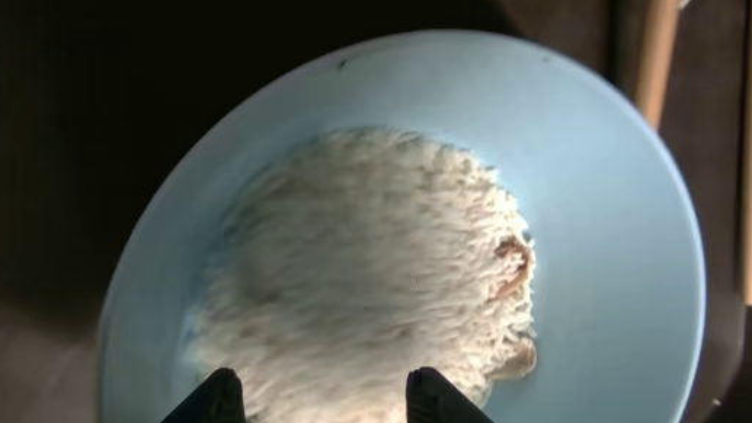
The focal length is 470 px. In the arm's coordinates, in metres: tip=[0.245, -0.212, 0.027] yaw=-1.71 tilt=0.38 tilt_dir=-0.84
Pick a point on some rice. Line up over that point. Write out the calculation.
Rice: pixel (373, 271)
Going straight down, the gripper lands at: (289, 338)
Error right in the picture ≈ 0.022 m
Error up in the picture ≈ 0.017 m
Picture right, in the arm's axes = (cos(yaw), sin(yaw)) = (cos(-1.71), sin(-1.71)) = (-0.139, -0.990)
Picture up, in the arm's axes = (-sin(yaw), cos(yaw)) = (0.990, -0.139)
Move = error right × picture right + error up × picture up = 0.022 × (-0.139, -0.990) + 0.017 × (0.990, -0.139) = (0.014, -0.024) m
Goal = tip + move = (0.245, -0.212) + (0.014, -0.024) = (0.259, -0.236) m
Distance to move = √(0.014² + (-0.024)²) = 0.028 m
Already lined up (within 0.02 m)? 0.028 ≥ 0.02, so no
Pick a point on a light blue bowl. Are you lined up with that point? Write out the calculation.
Light blue bowl: pixel (616, 335)
Going straight down, the gripper lands at: (289, 338)
Error right in the picture ≈ 0.085 m
Error up in the picture ≈ 0.001 m
Picture right, in the arm's axes = (cos(yaw), sin(yaw)) = (cos(-1.71), sin(-1.71)) = (-0.139, -0.990)
Picture up, in the arm's axes = (-sin(yaw), cos(yaw)) = (0.990, -0.139)
Move = error right × picture right + error up × picture up = 0.085 × (-0.139, -0.990) + 0.001 × (0.990, -0.139) = (-0.011, -0.084) m
Goal = tip + move = (0.245, -0.212) + (-0.011, -0.084) = (0.234, -0.296) m
Distance to move = √((-0.011)² + (-0.084)²) = 0.085 m
Lined up (within 0.02 m)? 0.085 ≥ 0.02, so no
